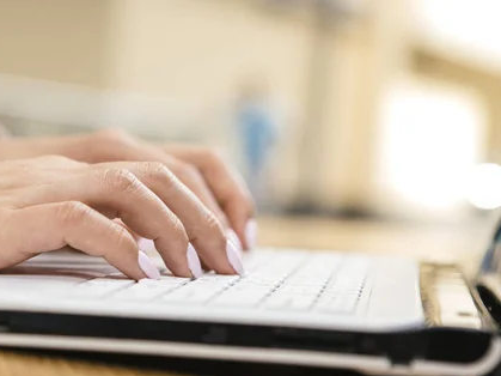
Taking depth into account, what's the distance between the spot at <185, 213> and the laptop keyboard at pixel <255, 287>? Use m. A rough figure will do.

about 0.06m

Taking depth into account, what's the distance between the spot at <245, 320> and the spot at <116, 268>? Use m. A rough figure will do.

about 0.10m

Find the difference in distance from the camera, the laptop keyboard at pixel <255, 287> versus the spot at <245, 320>. Use m. A rough figure will do.

about 0.07m

Where along the depth axis is the spot at <74, 211>, counting from the camera? Use m. A rough figure will do.

about 0.47m

